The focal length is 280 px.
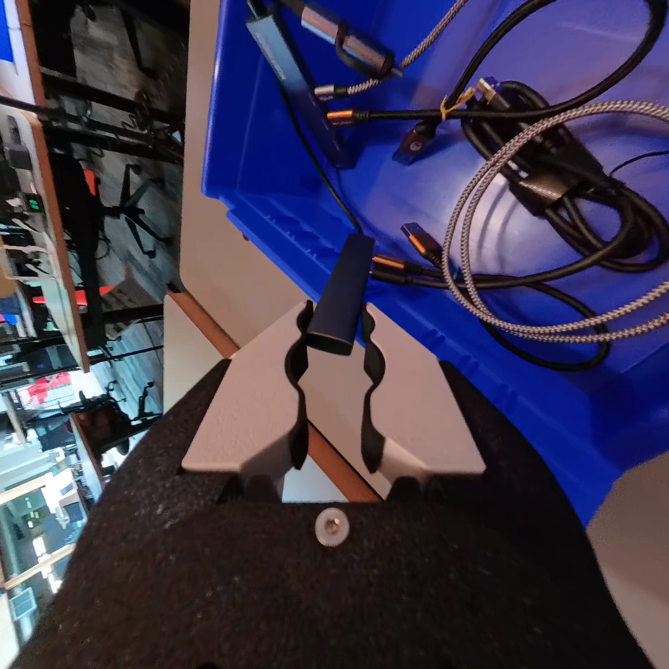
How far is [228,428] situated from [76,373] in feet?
18.41

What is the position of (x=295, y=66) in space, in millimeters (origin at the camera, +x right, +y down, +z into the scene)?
(-23, -158, 165)

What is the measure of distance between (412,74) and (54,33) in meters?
1.45

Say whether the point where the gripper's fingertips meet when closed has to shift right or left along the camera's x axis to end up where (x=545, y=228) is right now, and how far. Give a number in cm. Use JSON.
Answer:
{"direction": "right", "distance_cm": 12.5}

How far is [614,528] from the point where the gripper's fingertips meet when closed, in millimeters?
226

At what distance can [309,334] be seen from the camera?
0.391 feet

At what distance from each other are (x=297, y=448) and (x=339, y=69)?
254 millimetres

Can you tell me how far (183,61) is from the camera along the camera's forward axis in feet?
4.89

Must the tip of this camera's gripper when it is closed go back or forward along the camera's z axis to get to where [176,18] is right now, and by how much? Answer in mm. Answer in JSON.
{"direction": "forward", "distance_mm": 316}

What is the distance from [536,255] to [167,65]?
90.24 inches

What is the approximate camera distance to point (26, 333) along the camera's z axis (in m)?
3.35

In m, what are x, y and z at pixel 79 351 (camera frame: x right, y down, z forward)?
(-1.350, 0.088, 1.488)

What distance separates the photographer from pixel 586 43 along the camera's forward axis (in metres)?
0.14

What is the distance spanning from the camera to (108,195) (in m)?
2.69

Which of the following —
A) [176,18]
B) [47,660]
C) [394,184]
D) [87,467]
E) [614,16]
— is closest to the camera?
[47,660]

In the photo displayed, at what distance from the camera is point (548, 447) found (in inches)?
5.11

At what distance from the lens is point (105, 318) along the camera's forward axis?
1.84 metres

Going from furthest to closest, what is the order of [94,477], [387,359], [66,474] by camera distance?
[66,474] → [94,477] → [387,359]

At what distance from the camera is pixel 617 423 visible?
134 mm

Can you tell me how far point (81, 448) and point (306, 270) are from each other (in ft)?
11.15

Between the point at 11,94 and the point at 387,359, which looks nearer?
the point at 387,359

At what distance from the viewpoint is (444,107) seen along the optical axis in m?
0.16

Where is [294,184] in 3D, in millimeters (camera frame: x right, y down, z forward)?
(-35, -131, 245)

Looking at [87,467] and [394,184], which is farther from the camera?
[87,467]

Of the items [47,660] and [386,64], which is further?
[386,64]

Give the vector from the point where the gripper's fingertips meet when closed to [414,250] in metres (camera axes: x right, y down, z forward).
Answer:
(0.062, -0.051, 0.065)

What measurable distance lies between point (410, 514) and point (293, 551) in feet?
0.07
